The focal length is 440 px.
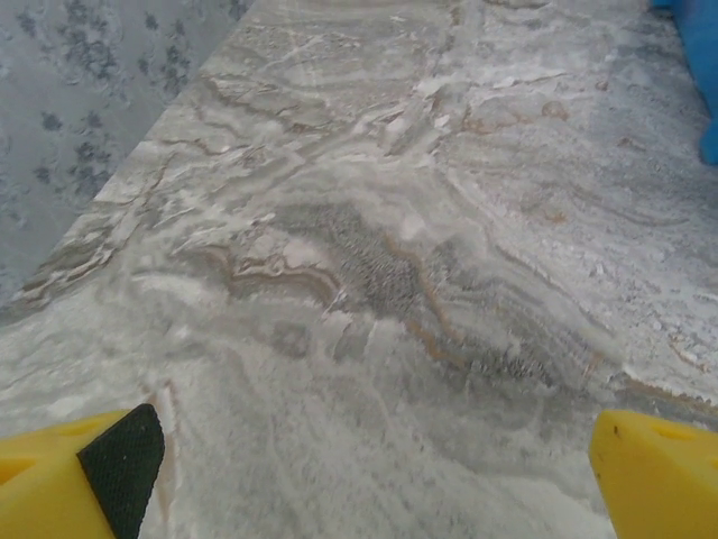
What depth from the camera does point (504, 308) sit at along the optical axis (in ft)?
0.60

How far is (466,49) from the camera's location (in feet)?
0.91

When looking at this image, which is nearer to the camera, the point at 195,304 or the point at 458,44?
the point at 195,304

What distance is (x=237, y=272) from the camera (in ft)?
0.68

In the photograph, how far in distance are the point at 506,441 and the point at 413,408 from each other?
0.04m

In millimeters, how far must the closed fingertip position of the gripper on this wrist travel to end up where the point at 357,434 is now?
74

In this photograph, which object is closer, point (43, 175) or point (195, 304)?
point (195, 304)

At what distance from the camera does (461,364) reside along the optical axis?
0.17 metres

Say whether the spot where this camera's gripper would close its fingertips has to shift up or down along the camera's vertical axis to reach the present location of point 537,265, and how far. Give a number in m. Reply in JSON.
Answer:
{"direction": "up", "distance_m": 0.037}

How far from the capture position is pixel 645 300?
6.91 inches

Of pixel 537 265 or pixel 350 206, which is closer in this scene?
pixel 537 265

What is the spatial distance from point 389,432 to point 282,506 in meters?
0.04

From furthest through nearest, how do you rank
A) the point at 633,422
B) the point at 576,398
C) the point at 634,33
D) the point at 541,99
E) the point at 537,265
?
the point at 634,33 → the point at 541,99 → the point at 537,265 → the point at 576,398 → the point at 633,422

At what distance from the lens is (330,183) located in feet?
0.76

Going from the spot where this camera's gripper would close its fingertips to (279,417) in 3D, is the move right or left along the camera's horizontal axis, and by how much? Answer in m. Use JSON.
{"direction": "left", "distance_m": 0.034}

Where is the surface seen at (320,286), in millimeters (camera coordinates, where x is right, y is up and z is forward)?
(-20, -7, 198)

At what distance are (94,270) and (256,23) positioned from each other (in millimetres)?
223

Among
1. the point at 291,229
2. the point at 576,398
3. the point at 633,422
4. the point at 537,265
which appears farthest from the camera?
the point at 291,229

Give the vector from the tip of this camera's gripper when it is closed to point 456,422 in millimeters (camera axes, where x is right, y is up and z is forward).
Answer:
(32, -21, 67)

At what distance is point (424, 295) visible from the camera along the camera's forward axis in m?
0.19

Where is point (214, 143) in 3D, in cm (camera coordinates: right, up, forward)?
(-8.9, 7.5, 26.0)

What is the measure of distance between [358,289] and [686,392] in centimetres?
12.9

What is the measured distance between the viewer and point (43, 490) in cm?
6.3

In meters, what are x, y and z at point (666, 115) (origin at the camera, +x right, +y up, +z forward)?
(0.158, 0.081, 0.227)

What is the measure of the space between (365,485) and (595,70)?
0.832ft

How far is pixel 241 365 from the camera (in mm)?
183

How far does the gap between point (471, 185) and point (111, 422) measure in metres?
0.18
